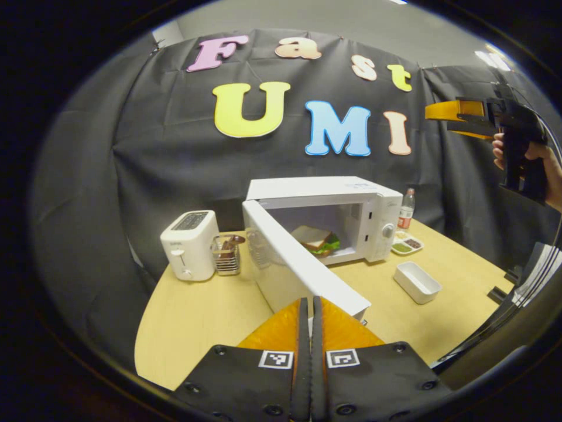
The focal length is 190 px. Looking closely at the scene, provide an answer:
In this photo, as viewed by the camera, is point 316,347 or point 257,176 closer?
point 316,347

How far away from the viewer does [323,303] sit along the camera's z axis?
11.9cm

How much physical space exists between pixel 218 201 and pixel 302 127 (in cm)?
54.6

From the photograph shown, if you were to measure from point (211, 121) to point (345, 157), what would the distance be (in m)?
0.682

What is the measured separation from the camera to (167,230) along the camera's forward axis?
0.484 m

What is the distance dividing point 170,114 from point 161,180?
344 millimetres

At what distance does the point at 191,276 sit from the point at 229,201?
0.416m

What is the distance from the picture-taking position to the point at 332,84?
74.6cm

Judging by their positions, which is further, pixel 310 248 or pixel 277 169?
pixel 277 169

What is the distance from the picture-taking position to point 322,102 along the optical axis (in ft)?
2.539

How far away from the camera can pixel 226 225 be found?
2.764 ft

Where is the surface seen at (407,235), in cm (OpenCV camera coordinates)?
(57.2, 12.6, 70.7)

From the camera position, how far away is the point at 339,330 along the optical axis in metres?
0.084

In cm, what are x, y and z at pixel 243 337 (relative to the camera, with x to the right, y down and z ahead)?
(-9.7, 32.0, 32.7)

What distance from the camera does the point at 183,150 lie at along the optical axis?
69.9 centimetres

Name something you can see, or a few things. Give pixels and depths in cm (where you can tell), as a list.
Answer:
- bottle (407,208): 71.1 cm
- sandwich (317,240): 62.9 cm
- wire rack (226,255)
- white microwave (336,199): 48.0 cm

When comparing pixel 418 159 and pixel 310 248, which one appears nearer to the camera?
pixel 310 248

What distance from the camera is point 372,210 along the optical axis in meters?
0.516
